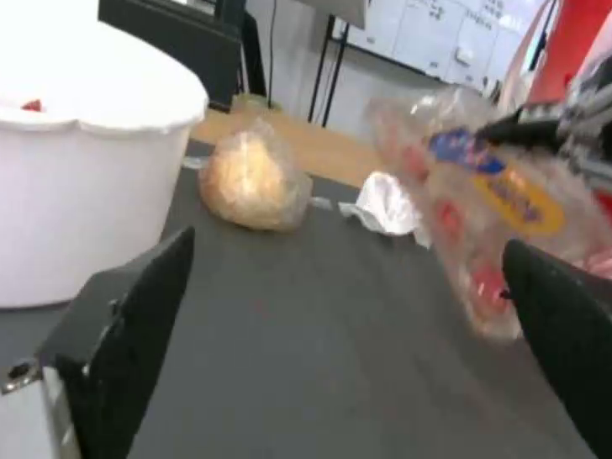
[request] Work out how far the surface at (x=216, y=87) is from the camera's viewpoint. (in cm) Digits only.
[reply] 65.5
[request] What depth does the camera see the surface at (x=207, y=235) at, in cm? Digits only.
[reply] 34.5
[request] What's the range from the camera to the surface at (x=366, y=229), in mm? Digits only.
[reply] 469
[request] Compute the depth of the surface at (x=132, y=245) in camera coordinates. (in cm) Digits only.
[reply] 24.8
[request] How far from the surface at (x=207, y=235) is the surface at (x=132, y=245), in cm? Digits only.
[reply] 10.0
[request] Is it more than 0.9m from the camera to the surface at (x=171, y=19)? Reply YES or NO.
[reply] NO
